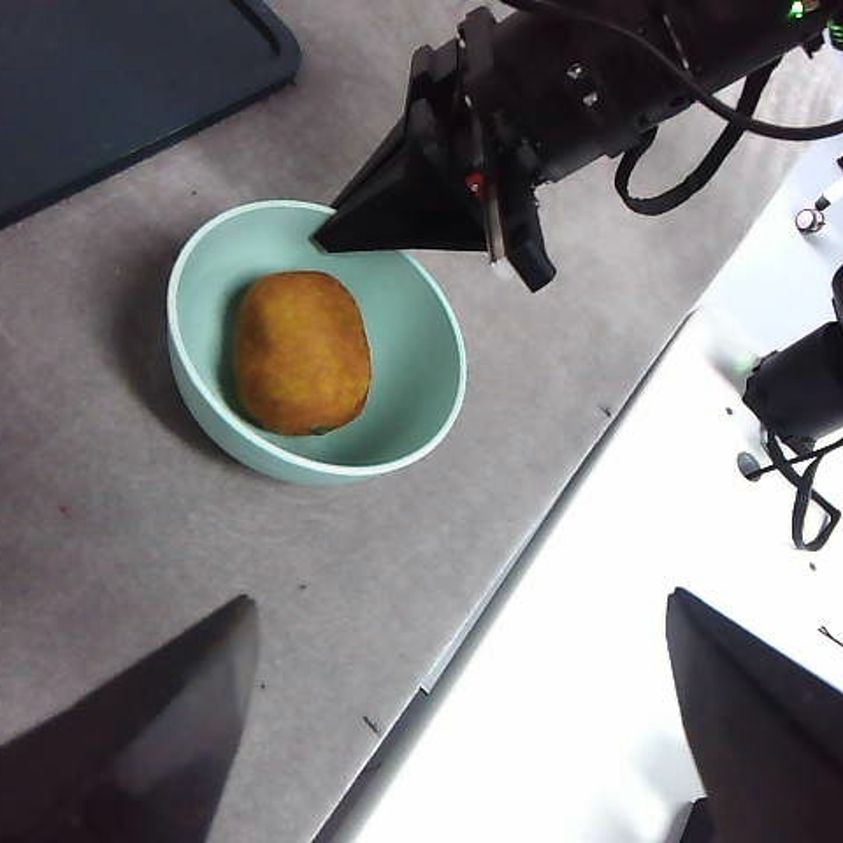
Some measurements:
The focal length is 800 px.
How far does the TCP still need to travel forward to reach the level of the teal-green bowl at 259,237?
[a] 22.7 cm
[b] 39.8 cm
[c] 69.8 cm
[a] 22.7 cm
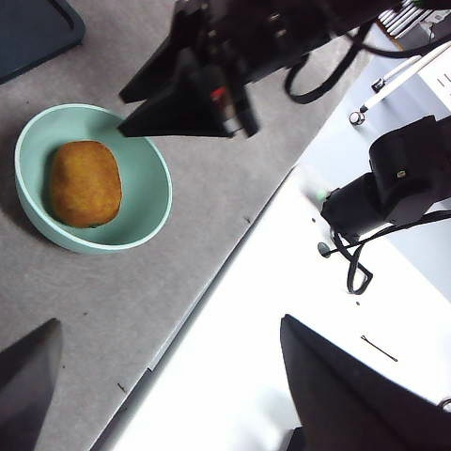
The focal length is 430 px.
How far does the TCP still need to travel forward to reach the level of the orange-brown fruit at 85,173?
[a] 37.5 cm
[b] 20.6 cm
[b] 20.6 cm
